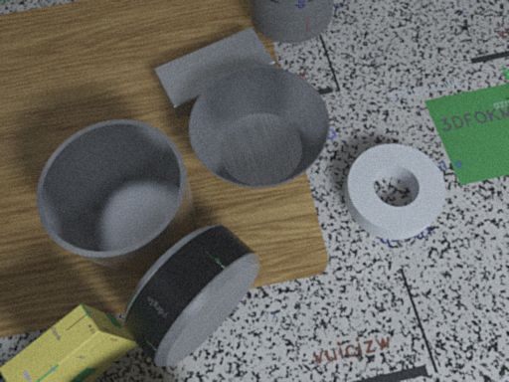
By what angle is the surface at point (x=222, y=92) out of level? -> 68 deg
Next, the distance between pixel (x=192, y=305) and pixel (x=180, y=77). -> 8.2 in
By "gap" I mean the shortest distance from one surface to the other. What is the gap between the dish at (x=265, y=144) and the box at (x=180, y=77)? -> 0.6 in
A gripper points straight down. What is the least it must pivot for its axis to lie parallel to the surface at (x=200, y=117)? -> 21 deg
